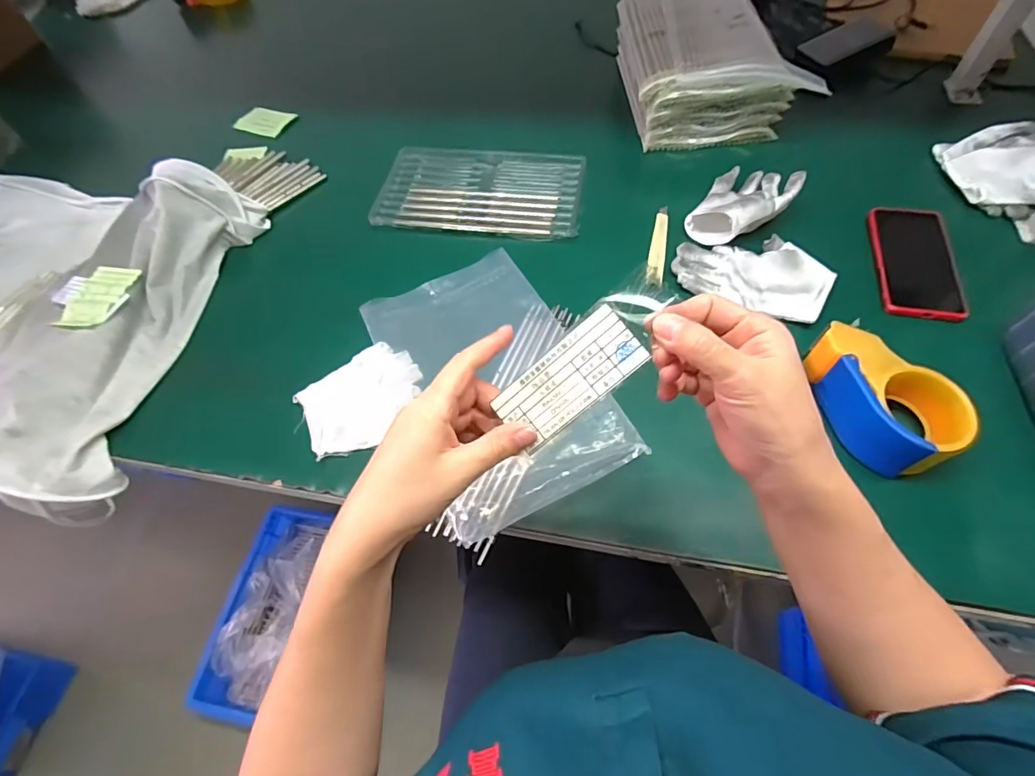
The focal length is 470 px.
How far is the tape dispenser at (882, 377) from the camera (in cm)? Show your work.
Edges: (804, 357), (965, 451)
Physical size across the line of sight ~ 17.2 cm
Size in the image = sqrt((965 - 804)**2 + (451 - 357)**2) = 186 px
Distance from the camera = focal length * physical size / size in the image = 470 * 17.2 / 186 = 43.5 cm
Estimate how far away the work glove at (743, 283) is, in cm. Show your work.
Edges: (677, 247), (830, 292)
Physical size across the line of sight ~ 18.3 cm
Size in the image = sqrt((830 - 677)**2 + (292 - 247)**2) = 159 px
Distance from the camera = focal length * physical size / size in the image = 470 * 18.3 / 159 = 54.1 cm
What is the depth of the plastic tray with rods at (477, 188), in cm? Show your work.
Edges: (382, 185), (580, 200)
Physical size across the line of sight ~ 27.8 cm
Size in the image = sqrt((580 - 382)**2 + (200 - 185)**2) = 199 px
Distance from the camera = focal length * physical size / size in the image = 470 * 27.8 / 199 = 65.7 cm
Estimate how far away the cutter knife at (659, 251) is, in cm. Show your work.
Edges: (663, 207), (653, 285)
Physical size across the line of sight ~ 9.8 cm
Size in the image = sqrt((663 - 653)**2 + (285 - 207)**2) = 79 px
Distance from the camera = focal length * physical size / size in the image = 470 * 9.8 / 79 = 58.3 cm
